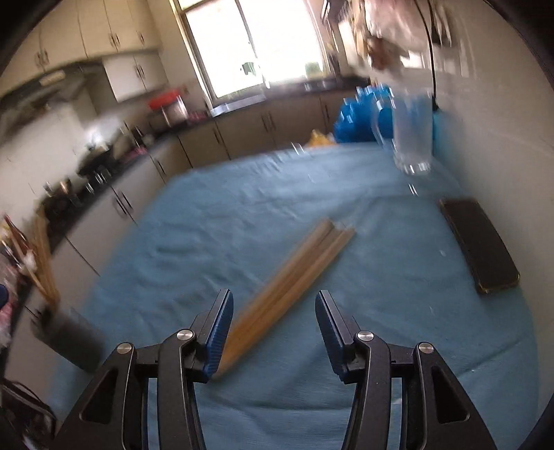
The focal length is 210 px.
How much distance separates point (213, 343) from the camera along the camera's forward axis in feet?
0.246

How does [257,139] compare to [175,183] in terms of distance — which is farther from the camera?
[257,139]

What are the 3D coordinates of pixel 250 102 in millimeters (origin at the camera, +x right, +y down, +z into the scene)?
(-155, -917, 1214)

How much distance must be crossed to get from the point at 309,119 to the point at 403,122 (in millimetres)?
1088

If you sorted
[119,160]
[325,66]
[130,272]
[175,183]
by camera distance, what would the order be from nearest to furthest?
1. [130,272]
2. [175,183]
3. [119,160]
4. [325,66]

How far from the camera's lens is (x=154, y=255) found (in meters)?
0.334

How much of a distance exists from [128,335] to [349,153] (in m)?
0.531

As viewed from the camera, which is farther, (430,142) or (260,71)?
(260,71)

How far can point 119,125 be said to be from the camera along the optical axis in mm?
1322

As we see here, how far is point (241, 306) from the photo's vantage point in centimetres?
22.4

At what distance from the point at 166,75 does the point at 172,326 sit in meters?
2.313

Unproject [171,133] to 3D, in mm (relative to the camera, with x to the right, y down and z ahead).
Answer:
(-775, -808, 1345)

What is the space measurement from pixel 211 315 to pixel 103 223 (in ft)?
3.724

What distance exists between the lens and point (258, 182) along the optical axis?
41.7cm

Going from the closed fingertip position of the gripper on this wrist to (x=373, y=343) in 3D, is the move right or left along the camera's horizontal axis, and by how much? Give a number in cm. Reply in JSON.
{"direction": "right", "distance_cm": 4.0}

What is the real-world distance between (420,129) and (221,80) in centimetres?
200.8

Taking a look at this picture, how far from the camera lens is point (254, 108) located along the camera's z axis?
121.3 cm

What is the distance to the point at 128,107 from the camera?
136.3 centimetres

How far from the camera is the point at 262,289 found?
0.235 m

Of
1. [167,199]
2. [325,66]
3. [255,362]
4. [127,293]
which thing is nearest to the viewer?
[255,362]

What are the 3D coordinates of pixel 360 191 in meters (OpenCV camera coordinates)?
(0.142, -0.077, 0.318)

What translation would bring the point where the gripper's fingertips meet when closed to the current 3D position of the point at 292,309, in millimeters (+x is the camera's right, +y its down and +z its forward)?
(18, 35, 78)

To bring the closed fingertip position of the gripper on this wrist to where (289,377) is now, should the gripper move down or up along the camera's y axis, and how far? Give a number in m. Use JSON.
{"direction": "down", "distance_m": 0.084}

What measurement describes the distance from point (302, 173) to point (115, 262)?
431 millimetres

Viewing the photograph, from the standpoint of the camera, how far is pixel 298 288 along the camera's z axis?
0.220 m

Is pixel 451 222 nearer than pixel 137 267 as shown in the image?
Yes

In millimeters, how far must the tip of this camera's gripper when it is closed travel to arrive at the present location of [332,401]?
107
